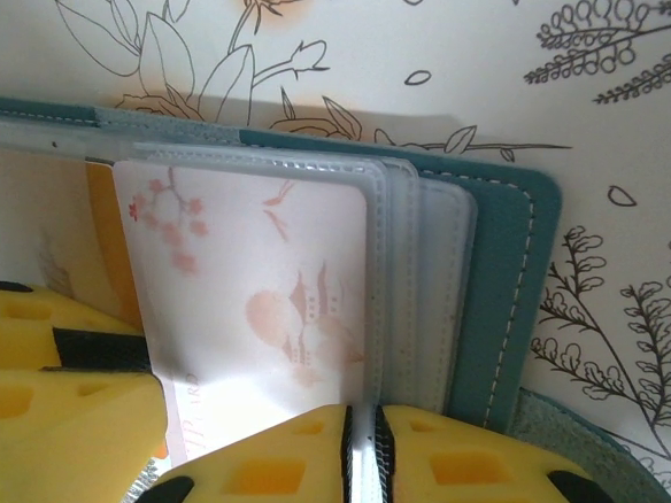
Distance from the claw tips to the pink-white card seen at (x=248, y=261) is estimated at 0.042 m.
